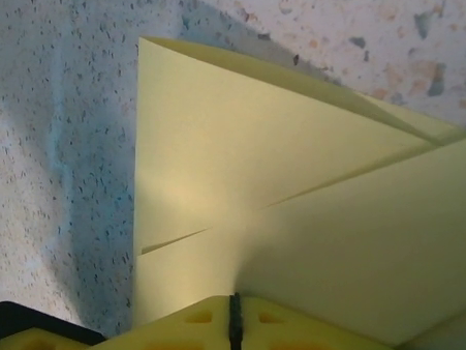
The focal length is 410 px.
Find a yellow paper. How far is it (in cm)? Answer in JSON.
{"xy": [384, 253], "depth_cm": 6.6}
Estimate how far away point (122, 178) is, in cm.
13.1
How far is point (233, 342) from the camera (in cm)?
7.1
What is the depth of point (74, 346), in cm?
12.9
